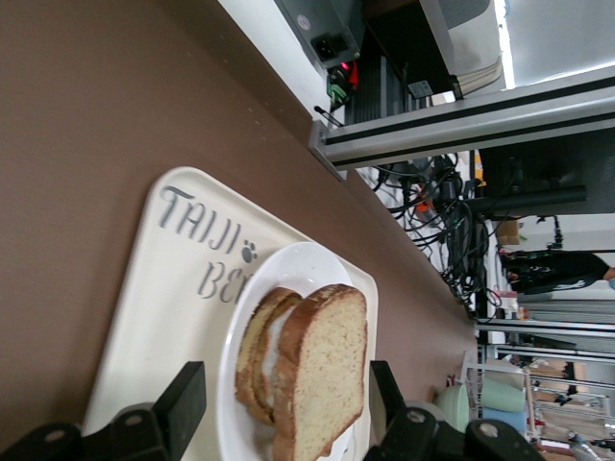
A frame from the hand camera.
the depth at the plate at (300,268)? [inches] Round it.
Roughly 14 inches.
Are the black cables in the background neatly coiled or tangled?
The black cables are tangled.
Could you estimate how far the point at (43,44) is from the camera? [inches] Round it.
Roughly 8 inches.
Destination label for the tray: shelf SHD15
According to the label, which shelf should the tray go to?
The tray should go to shelf SHD15.
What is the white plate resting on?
A cream tray with lettering
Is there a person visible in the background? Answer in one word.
Yes
